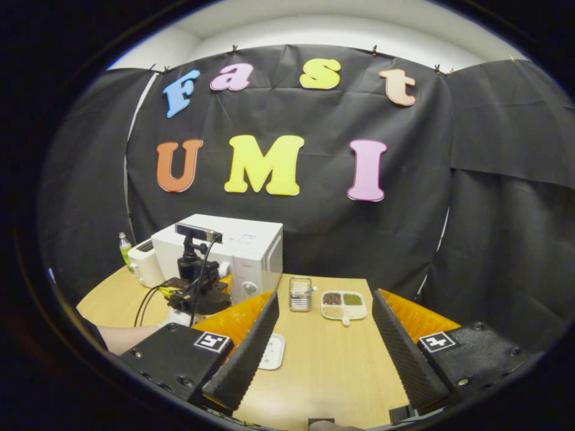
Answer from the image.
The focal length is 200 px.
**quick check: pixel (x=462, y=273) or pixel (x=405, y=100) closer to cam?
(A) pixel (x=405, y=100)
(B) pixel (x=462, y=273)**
B

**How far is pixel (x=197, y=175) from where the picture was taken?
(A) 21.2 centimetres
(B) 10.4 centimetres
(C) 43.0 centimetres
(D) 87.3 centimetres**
D

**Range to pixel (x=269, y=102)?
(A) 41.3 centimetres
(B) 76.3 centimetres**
B

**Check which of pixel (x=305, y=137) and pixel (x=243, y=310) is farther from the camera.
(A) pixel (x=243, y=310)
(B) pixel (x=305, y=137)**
B

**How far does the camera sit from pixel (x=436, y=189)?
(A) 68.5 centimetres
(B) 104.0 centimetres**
A

